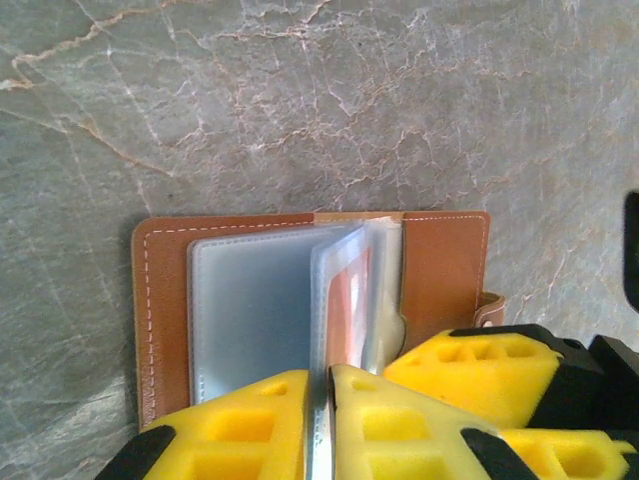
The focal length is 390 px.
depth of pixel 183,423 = 65 mm
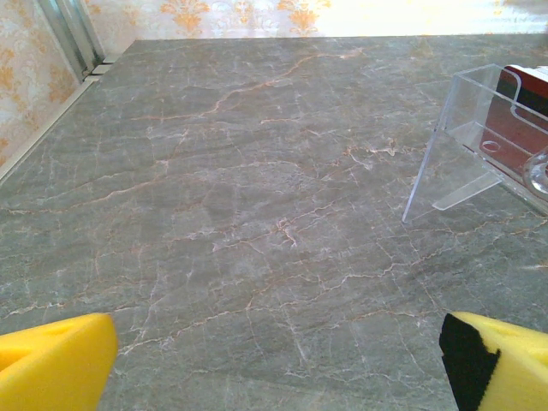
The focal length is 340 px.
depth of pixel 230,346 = 166 mm
